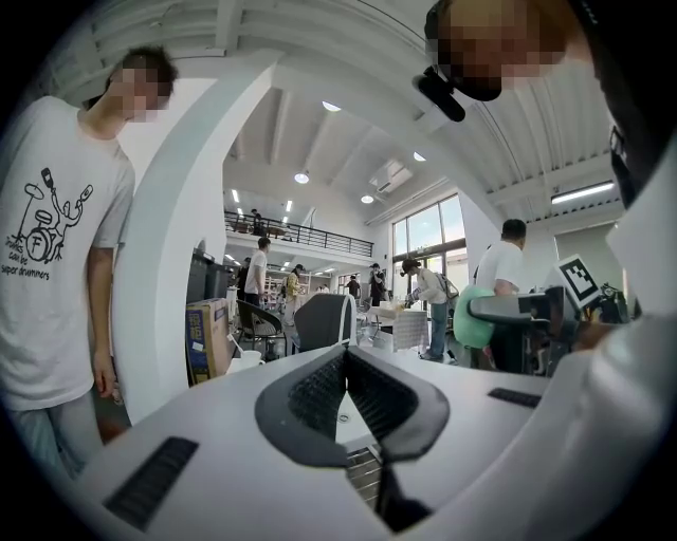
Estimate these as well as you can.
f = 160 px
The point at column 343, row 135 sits 4.04 metres from the camera.
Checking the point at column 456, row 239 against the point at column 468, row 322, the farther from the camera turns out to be the point at column 456, row 239.
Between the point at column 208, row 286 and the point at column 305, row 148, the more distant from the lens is the point at column 305, row 148.
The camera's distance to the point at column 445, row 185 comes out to 4.13 metres.
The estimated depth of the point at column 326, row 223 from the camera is 6.18 metres.
